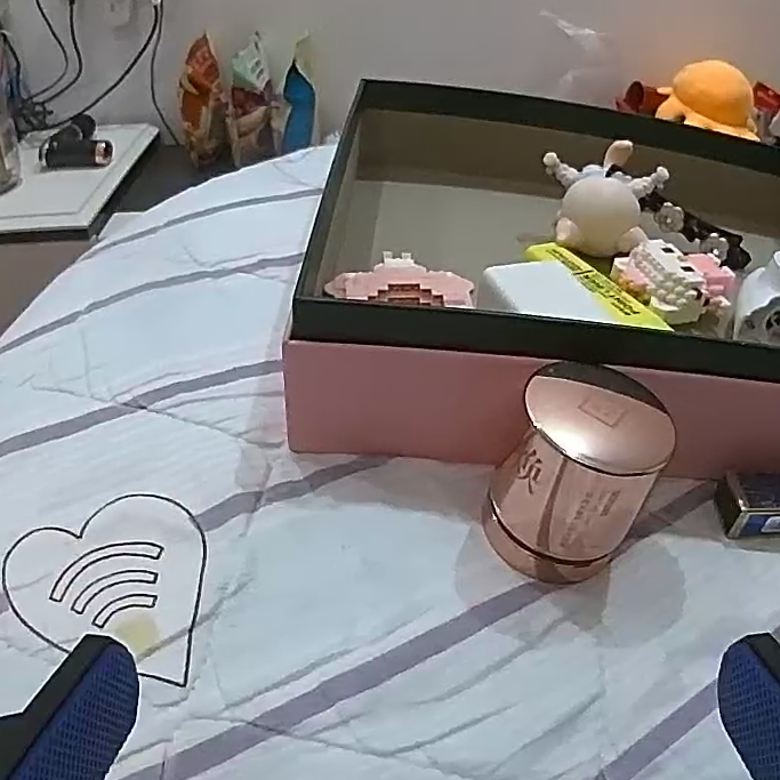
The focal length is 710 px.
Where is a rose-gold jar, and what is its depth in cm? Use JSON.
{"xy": [570, 485], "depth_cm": 18.4}
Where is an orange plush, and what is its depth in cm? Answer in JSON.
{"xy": [713, 97], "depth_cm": 99.0}
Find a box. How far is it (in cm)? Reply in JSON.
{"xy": [393, 405], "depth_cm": 22.3}
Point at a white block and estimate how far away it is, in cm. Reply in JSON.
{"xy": [536, 286], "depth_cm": 27.7}
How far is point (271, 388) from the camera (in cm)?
25.6
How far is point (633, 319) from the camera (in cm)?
28.0
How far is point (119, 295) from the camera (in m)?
0.286
